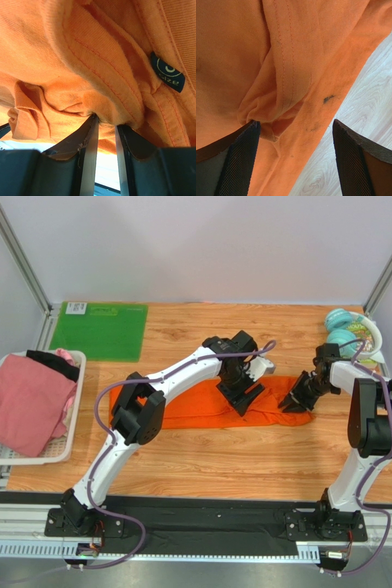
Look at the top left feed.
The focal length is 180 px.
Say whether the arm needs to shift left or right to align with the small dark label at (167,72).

right

